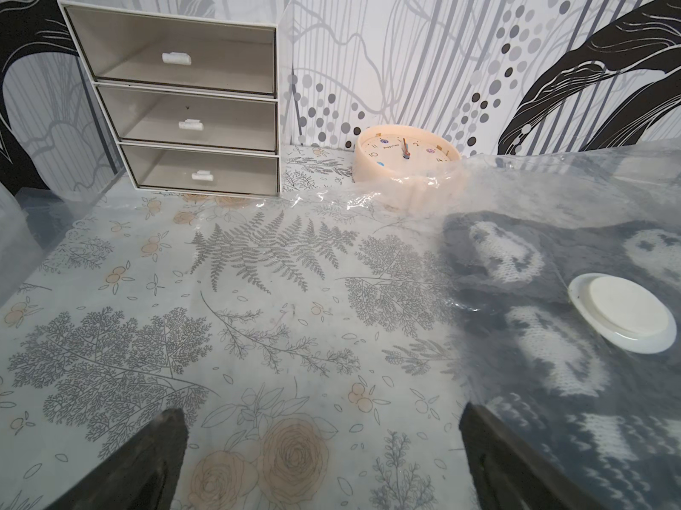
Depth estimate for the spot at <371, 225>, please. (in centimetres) Approximately 30.3 cm
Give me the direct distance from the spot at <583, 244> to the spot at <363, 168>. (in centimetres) Approximately 24.6 cm
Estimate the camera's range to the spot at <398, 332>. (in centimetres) Approximately 22.3 cm
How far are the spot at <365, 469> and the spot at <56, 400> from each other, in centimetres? Approximately 18.6 cm
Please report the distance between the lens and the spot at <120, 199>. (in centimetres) Approximately 28.0 cm
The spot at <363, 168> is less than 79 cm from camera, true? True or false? True
